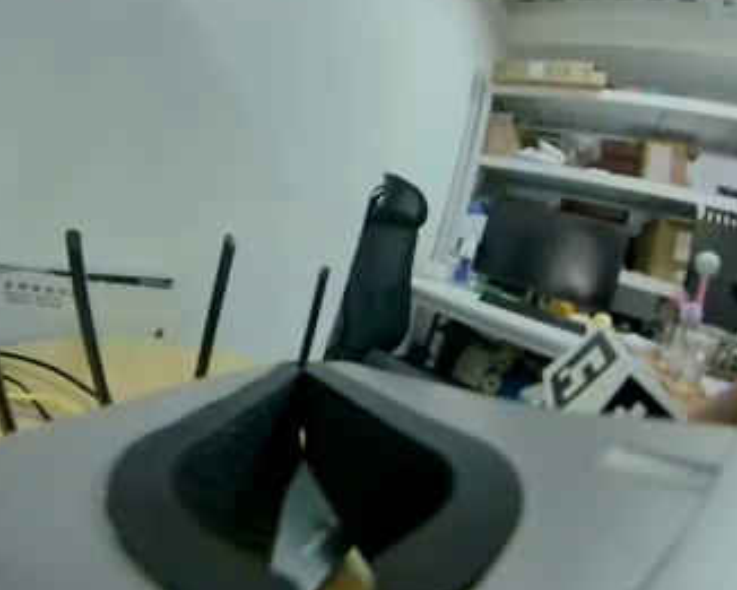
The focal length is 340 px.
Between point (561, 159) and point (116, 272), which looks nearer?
point (116, 272)

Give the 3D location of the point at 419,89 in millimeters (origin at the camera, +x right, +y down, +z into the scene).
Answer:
(253, -844, 1284)

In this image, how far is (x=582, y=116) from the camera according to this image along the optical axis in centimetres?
166.9

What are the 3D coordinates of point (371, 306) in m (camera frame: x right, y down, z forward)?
(0.012, 0.037, 1.151)

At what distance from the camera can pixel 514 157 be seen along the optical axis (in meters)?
1.716

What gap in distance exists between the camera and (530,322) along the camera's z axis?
1.314 meters

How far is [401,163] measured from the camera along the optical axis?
1357mm

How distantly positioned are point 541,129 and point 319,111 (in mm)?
1906

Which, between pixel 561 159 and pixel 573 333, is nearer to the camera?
pixel 573 333

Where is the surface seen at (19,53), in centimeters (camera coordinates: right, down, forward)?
(-39.2, -25.4, 18.9)

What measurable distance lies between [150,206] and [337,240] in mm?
468

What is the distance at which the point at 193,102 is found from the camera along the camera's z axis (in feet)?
1.308

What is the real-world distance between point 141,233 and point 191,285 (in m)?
0.138

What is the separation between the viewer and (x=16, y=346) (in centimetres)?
29.1

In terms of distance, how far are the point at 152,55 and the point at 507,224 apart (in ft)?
4.892

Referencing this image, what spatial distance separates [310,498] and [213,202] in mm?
443

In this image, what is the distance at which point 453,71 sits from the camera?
1.485m

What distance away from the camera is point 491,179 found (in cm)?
201.2

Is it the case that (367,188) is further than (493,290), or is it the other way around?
(493,290)

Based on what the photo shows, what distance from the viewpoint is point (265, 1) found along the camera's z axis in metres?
0.407

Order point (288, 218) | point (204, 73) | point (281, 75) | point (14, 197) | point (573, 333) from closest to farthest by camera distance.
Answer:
point (14, 197)
point (204, 73)
point (281, 75)
point (288, 218)
point (573, 333)

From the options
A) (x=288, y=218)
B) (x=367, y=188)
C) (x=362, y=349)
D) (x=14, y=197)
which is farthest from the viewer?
(x=362, y=349)

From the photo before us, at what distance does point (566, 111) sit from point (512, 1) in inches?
46.90
